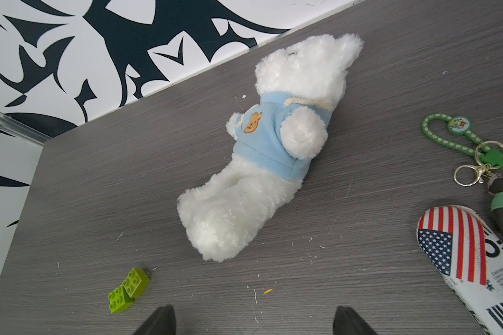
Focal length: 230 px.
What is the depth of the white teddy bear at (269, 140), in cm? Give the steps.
True span ≈ 28.1 cm
Edge pixels: (202, 255), (331, 36)
Span in pixels = √((331 − 202)² + (255 − 36)²) = 254 px
Distance = focal length × true span ÷ span in pixels = 230 × 28.1 ÷ 254 = 25.4 cm
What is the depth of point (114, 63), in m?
0.56
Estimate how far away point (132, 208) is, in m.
0.49
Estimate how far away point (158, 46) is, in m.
0.52
